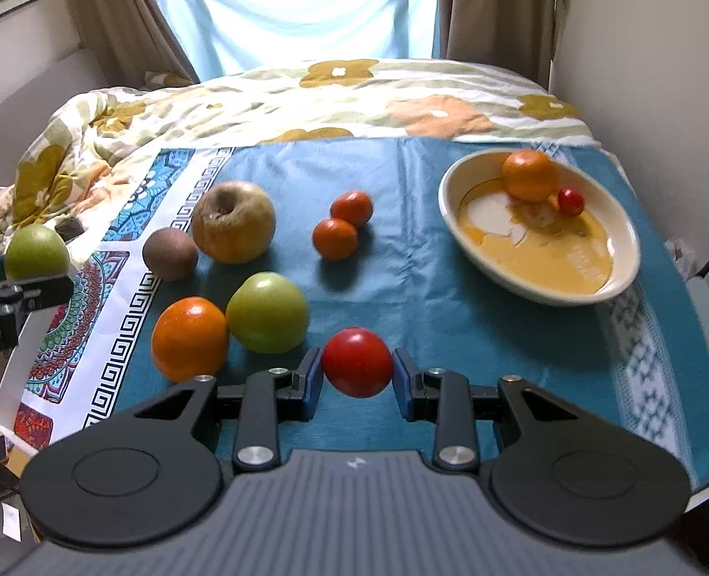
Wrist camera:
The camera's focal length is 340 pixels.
Compute the depth of the bowl seen at (626, 264) in camera coordinates.
Answer:
23.3cm
Compute the depth of the teal cloth seen at (442, 291) in camera coordinates.
Answer:
26.0cm
Compute the depth of the point at (227, 68) in camera coordinates.
Answer:
137.4cm
Compute the depth of the quilt seen at (303, 107) in camera coordinates.
Answer:
91.1cm
Compute the depth of the point at (610, 372) in camera coordinates.
Answer:
20.6cm
Compute the depth of the tomato seen at (357, 361) in camera coordinates.
Answer:
13.1cm
Say the depth of the point at (301, 358).
Answer:
23.6cm
depth of the point at (373, 116)
Answer:
82.0cm
